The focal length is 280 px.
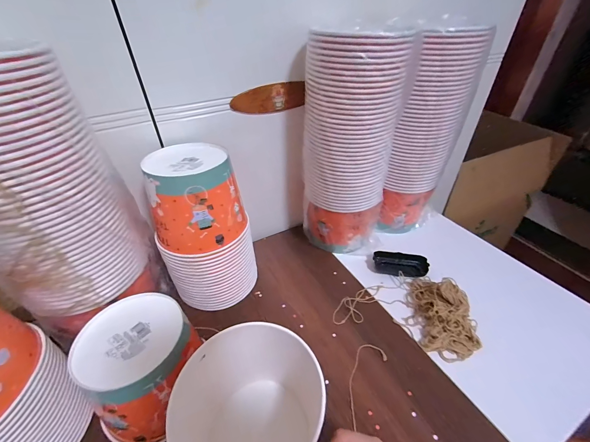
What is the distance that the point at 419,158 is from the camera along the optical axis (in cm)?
54.4

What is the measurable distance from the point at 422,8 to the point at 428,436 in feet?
3.860

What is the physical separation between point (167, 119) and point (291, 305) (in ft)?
2.029

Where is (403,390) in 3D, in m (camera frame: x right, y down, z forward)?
(0.163, 0.254, 0.416)

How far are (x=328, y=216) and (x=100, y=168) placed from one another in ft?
1.281

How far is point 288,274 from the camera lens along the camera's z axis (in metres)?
0.591

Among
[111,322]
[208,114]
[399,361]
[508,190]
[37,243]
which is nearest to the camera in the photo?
[37,243]

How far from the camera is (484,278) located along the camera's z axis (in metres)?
0.705

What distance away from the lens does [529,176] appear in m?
1.309

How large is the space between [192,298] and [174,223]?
17.5 cm

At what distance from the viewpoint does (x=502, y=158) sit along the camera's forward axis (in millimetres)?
1310

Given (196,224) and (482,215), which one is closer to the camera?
(196,224)

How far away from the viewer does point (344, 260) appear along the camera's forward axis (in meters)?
0.625

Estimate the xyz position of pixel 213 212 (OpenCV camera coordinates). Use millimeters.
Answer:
(-125, -13, 427)

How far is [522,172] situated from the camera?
1.306 metres

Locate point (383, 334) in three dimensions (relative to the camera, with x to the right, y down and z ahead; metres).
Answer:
(0.156, 0.200, 0.488)

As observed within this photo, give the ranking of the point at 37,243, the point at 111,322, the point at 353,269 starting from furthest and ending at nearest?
the point at 353,269
the point at 111,322
the point at 37,243

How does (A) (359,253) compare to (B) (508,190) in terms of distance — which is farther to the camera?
(B) (508,190)

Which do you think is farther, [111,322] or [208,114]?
[208,114]

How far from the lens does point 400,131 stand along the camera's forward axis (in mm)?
520

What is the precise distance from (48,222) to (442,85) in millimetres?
588

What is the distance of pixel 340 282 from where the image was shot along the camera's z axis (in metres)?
0.579

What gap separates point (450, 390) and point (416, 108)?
0.461 meters
